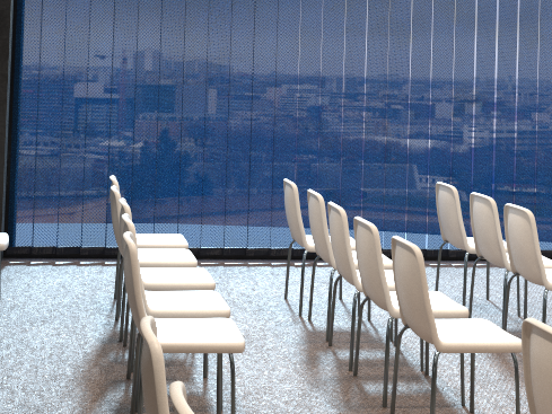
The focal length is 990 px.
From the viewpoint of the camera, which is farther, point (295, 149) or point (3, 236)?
point (295, 149)

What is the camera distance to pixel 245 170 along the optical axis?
8740 millimetres

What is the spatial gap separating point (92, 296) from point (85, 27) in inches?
94.5

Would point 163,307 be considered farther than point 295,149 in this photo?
No

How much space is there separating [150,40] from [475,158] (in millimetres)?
3127

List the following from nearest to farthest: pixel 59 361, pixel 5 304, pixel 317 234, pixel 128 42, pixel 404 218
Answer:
pixel 59 361
pixel 317 234
pixel 5 304
pixel 128 42
pixel 404 218

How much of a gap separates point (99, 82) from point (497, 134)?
3.62 metres

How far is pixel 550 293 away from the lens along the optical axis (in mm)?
8080

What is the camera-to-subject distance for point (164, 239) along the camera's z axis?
23.2 ft

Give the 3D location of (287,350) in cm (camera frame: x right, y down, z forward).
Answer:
(6, 84, 614)

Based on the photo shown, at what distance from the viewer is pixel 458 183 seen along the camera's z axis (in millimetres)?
9131

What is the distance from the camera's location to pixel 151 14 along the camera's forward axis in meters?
8.38

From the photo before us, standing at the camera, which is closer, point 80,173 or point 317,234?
point 317,234

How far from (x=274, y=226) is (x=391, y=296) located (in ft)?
11.0

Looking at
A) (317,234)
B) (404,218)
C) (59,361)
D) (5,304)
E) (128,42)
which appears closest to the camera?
(59,361)

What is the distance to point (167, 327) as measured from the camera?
15.4 feet

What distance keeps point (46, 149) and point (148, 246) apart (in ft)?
6.77

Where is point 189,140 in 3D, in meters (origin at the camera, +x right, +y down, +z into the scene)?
(-0.75, -0.58, 8.59)

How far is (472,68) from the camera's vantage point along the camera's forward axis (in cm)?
904

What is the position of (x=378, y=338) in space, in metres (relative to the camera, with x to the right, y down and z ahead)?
(0.64, 0.81, 6.50)

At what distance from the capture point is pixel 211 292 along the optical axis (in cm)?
538

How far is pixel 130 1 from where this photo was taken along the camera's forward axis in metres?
8.33

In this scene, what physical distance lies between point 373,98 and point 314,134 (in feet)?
2.04
